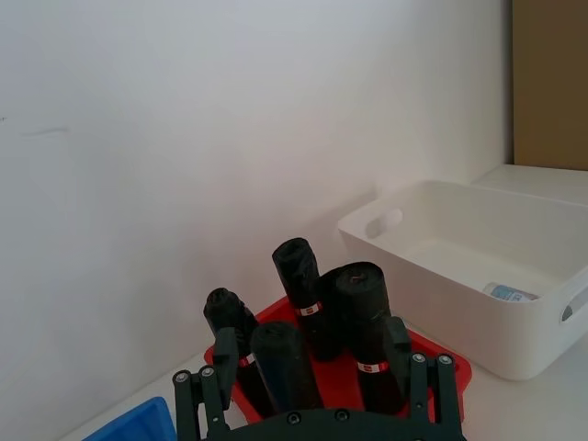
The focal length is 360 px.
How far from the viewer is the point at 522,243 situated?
49.2 centimetres

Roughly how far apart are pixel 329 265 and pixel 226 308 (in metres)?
0.316

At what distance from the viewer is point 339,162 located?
604 mm

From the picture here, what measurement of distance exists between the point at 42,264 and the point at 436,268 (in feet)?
1.743

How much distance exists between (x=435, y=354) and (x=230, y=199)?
1.064ft

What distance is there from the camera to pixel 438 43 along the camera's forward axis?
0.667 metres

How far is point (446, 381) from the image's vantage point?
0.149 meters

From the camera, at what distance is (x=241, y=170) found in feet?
1.694

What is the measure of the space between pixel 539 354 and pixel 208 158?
433mm

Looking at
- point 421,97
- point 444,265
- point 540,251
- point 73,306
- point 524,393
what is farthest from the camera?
point 421,97

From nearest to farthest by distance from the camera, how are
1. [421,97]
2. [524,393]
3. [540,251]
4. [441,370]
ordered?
[441,370] < [524,393] < [540,251] < [421,97]

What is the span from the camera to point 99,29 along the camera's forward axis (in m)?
0.395

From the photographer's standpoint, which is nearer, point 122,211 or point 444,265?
point 122,211

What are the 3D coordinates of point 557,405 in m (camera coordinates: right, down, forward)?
(0.246, 0.179, 0.338)

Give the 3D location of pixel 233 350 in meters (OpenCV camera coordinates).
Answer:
(-0.029, 0.064, 0.172)

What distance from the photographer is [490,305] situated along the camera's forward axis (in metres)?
0.329

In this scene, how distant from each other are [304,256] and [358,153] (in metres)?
0.292

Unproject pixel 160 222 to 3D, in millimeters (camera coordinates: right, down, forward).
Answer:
(-177, 10, 472)

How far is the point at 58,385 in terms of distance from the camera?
1.453 ft

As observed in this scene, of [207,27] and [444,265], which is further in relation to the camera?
[444,265]

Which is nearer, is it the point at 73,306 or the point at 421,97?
the point at 73,306

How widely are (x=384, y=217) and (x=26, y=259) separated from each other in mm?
486

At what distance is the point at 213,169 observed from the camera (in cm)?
49.5
